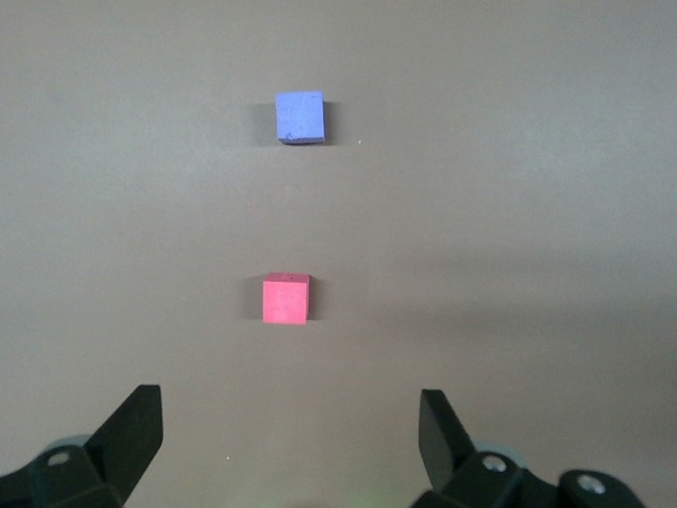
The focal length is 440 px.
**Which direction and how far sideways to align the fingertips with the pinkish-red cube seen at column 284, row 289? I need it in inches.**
1.5 in to the left.

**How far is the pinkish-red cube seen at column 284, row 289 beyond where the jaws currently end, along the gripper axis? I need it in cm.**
43.4 cm.

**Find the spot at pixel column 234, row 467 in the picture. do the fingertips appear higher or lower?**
Higher.

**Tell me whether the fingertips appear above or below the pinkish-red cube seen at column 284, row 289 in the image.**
Below.

